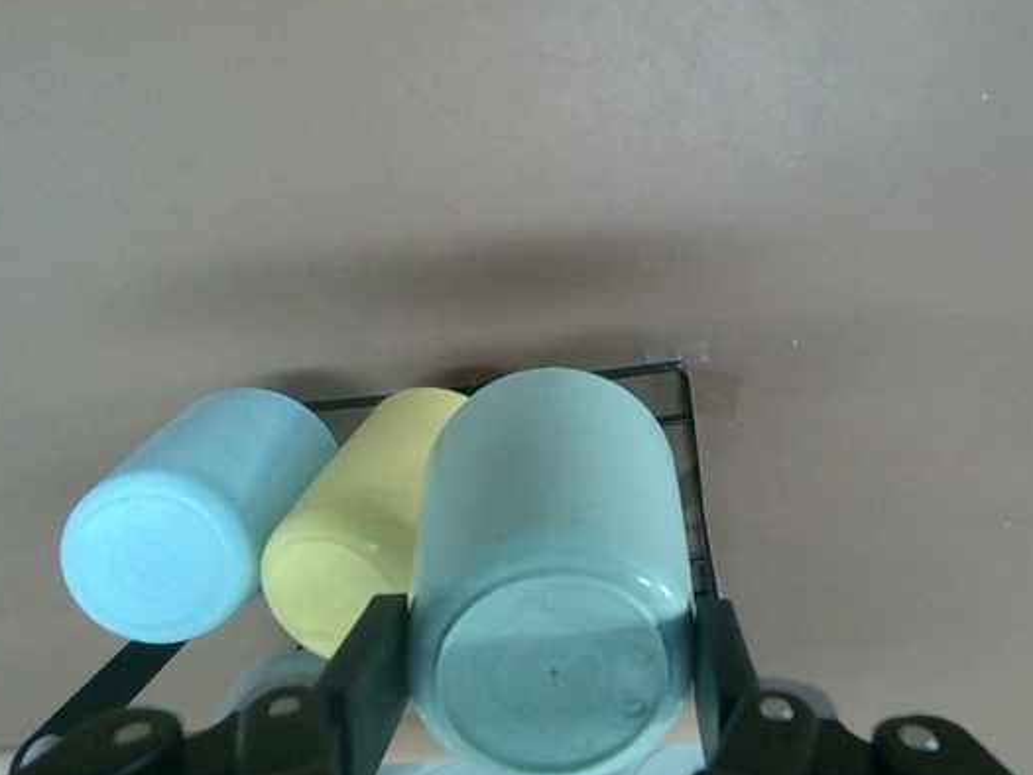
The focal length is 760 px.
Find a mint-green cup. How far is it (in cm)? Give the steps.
Pixel: (546, 593)
Edge pixels: (413, 573), (691, 581)
Size in pixels = √((691 − 413)² + (581 − 573)²) = 278 px
Physical size ≈ 5.6 cm
Distance = focal length × physical size / size in pixels = 760 × 5.6 / 278 = 15.3 cm
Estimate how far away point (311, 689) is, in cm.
12.0
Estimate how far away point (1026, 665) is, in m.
0.418
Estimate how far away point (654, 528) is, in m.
0.158
